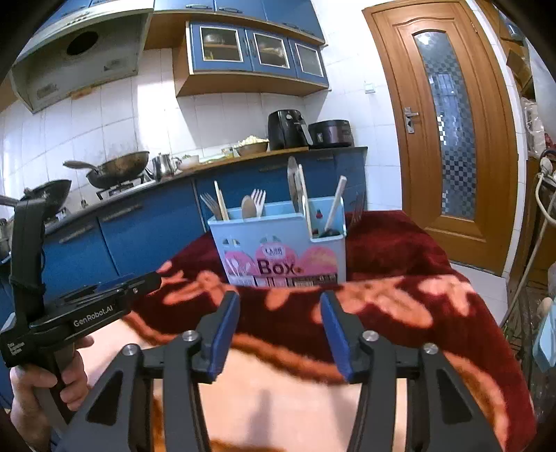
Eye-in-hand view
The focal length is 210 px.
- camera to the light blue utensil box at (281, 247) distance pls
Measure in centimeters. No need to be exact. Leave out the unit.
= 28
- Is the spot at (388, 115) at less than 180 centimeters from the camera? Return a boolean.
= true
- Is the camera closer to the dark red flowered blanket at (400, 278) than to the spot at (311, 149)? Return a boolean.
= true
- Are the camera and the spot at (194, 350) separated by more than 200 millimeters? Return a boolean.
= false
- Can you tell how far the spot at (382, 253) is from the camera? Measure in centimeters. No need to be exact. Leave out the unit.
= 33
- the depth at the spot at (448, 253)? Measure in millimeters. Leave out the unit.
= 1130
